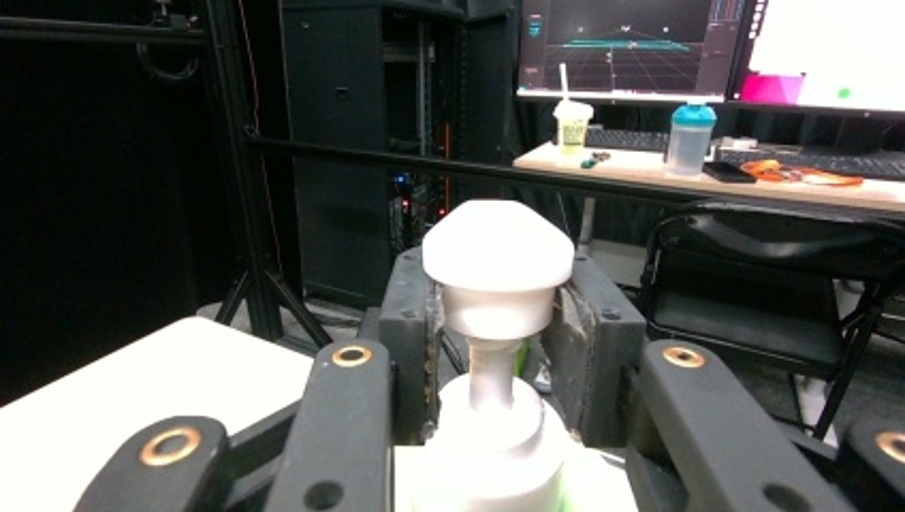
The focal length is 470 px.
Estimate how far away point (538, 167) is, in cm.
112.6
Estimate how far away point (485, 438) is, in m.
0.10
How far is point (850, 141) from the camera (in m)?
1.20
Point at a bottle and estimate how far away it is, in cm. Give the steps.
Pixel: (692, 116)
Opposite edges: (672, 135), (709, 141)
Span in the image = sqrt((709 - 672)^2 + (141 - 135)^2) = 37 px
True span ≈ 7.8 cm
Depth = focal length * true span / span in the image = 470 * 7.8 / 37 = 99.1 cm
